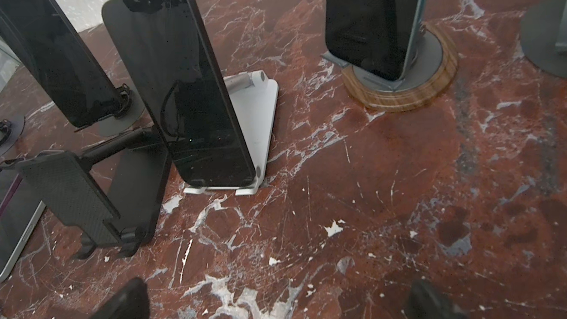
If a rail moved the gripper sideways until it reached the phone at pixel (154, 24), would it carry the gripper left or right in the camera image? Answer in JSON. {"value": "left"}
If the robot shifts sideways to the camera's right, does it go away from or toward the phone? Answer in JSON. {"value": "away from"}
